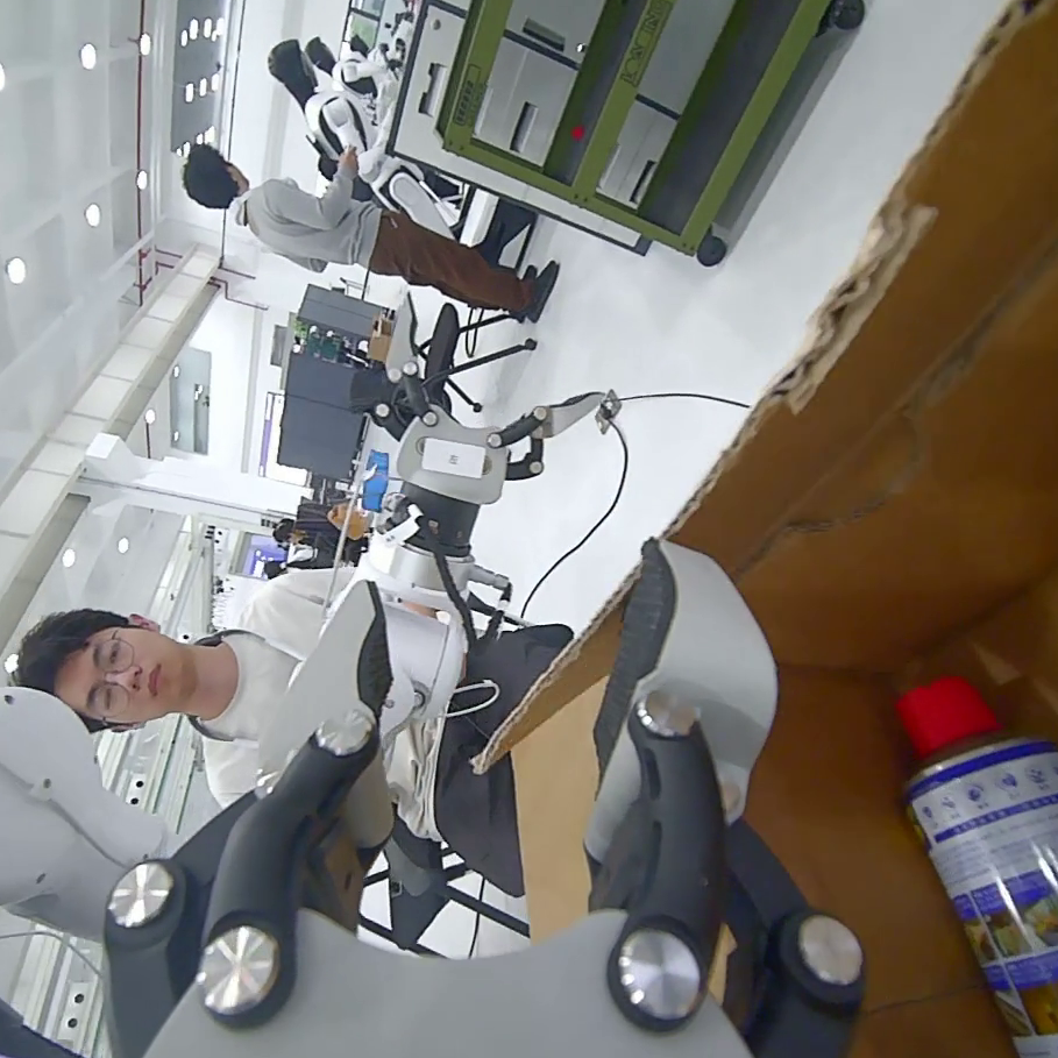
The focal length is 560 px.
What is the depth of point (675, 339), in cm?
159.3
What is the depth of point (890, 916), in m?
0.197
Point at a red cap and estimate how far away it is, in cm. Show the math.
Position in the image: (945, 712)
Opposite edges: (905, 730), (983, 699)
Size in pixels = √((983 - 905)² + (730 - 699)²) = 84 px
Physical size ≈ 3.3 cm
Distance from the camera = focal length × physical size / size in pixels = 560 × 3.3 / 84 = 22.0 cm
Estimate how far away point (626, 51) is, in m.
1.023
